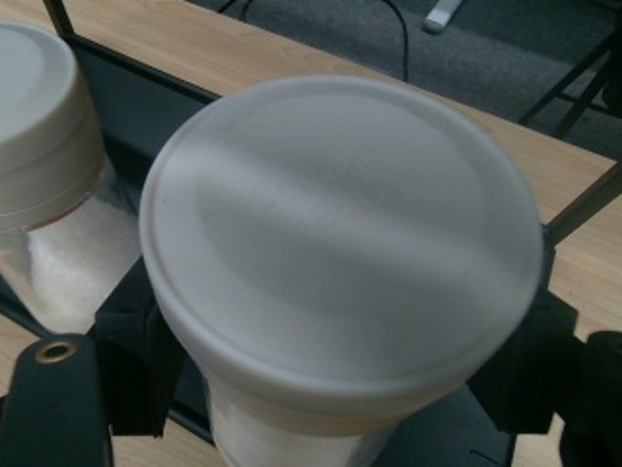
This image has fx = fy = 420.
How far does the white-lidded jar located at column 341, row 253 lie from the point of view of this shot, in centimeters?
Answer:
6.0 cm
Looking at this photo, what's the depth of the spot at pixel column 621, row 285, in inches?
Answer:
11.2 in
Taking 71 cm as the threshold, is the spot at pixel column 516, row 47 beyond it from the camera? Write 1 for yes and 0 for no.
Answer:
1
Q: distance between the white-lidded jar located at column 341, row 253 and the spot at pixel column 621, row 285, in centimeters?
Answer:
29.6 cm
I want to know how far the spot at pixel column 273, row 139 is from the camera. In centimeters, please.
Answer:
7.0 cm
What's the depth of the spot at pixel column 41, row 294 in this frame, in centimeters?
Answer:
16.0 cm
